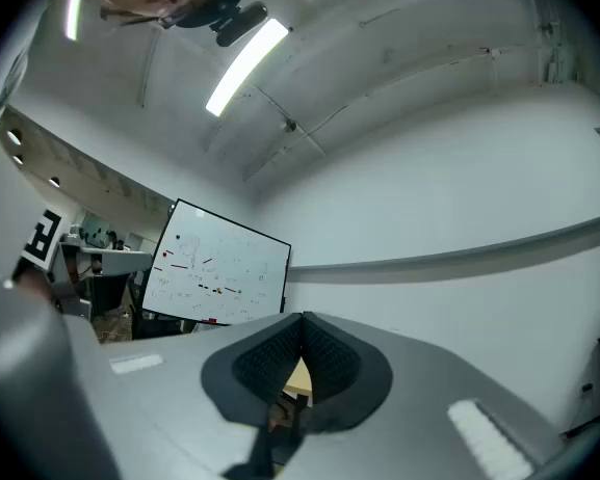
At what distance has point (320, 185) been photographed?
179.6cm

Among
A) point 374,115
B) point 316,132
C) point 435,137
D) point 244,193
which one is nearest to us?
point 435,137

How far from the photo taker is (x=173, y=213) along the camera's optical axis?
102.3 centimetres

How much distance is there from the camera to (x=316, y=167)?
1994 mm

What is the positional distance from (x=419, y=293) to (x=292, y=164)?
88.75 inches

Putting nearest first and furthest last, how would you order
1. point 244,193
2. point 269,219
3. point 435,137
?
point 435,137 → point 269,219 → point 244,193

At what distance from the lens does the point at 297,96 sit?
4.744 feet

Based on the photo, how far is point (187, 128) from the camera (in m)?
2.01

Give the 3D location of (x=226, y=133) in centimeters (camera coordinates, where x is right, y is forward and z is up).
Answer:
(-111.0, 194.2, 158.2)

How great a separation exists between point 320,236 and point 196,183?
7.252 feet

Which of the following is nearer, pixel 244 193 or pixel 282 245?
pixel 282 245

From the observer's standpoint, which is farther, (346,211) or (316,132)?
(316,132)

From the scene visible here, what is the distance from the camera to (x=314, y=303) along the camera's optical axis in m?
1.47

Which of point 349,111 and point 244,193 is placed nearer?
point 349,111

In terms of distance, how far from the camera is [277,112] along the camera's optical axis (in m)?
1.68

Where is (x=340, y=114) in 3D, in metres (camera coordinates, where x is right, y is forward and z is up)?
(0.443, 1.414, 1.381)

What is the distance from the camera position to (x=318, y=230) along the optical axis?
1.56 metres

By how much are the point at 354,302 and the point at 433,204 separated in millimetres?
957

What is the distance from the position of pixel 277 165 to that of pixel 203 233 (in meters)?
1.68

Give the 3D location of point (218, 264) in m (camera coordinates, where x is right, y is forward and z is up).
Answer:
(-0.659, 1.191, -0.201)

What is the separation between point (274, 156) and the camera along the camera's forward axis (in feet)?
6.98

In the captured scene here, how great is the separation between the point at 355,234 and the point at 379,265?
31.9cm

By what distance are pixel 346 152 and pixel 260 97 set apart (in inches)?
48.47
